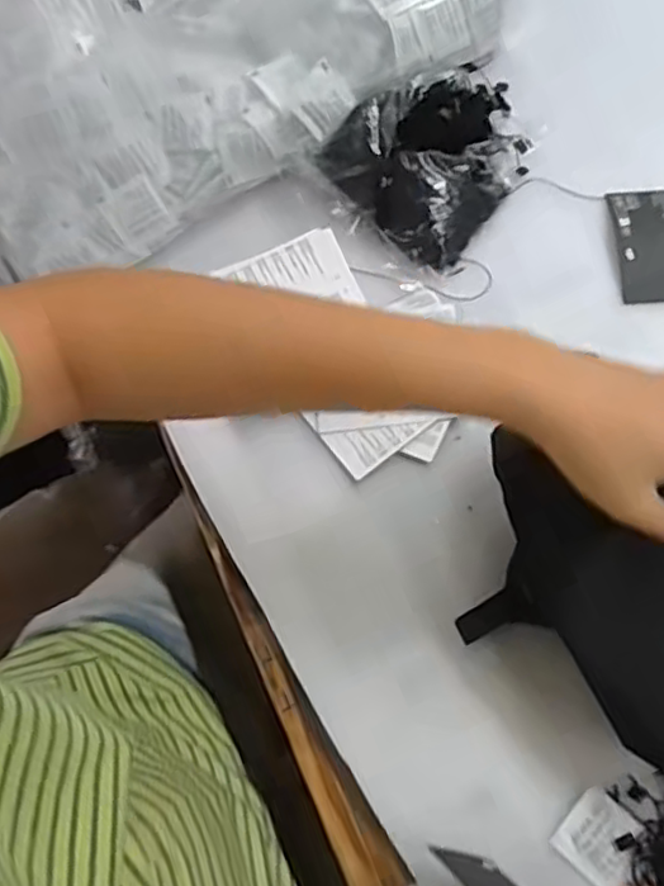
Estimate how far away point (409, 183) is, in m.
0.54
